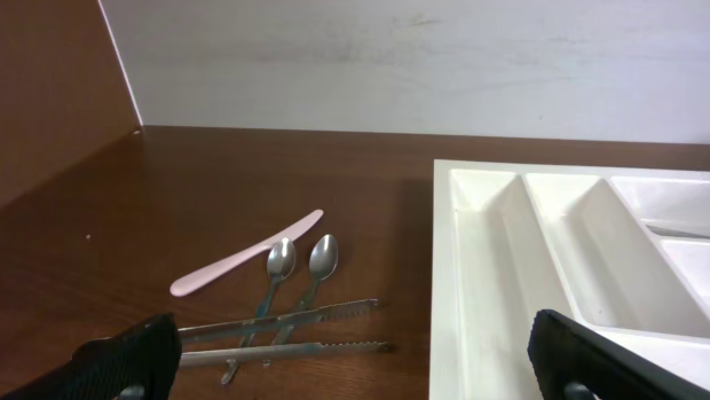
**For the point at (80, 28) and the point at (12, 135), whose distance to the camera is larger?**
The point at (80, 28).

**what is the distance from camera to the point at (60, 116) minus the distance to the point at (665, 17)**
9.2 centimeters.

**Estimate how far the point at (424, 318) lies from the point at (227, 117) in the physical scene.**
51.6 centimeters.

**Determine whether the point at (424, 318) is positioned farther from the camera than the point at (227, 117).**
Nope.

